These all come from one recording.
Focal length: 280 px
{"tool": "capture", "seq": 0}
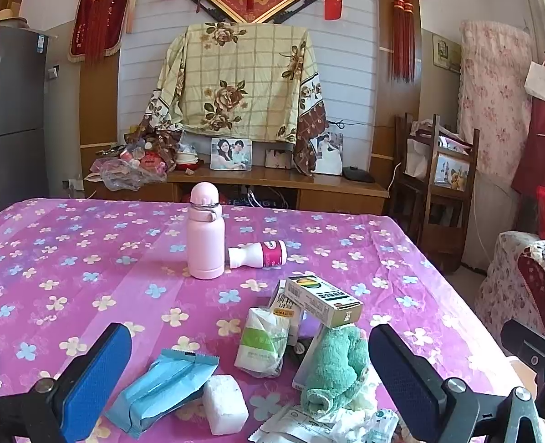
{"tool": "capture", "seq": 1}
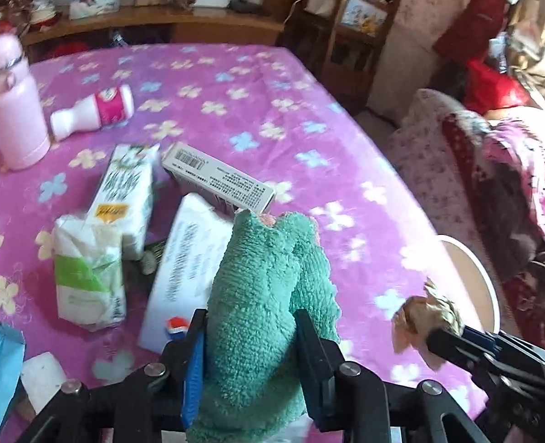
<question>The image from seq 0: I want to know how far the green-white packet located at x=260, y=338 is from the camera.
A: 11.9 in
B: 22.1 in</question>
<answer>A</answer>
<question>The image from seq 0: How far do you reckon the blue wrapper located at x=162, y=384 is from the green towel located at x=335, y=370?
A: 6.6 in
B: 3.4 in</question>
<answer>A</answer>
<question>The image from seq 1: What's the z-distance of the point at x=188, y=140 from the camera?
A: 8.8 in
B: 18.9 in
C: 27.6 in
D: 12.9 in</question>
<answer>D</answer>
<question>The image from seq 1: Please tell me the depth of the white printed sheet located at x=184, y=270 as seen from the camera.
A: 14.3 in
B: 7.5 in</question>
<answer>B</answer>
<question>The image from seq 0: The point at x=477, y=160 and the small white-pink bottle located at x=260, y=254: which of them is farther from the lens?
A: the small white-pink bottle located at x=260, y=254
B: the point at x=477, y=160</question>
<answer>B</answer>
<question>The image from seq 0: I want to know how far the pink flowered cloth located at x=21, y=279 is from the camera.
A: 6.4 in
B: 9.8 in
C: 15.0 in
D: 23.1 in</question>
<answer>C</answer>
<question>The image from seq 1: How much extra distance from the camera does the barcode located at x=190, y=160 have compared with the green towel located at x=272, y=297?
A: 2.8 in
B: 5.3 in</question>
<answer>B</answer>
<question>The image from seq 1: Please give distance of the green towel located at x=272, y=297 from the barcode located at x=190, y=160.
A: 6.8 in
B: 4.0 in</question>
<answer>A</answer>
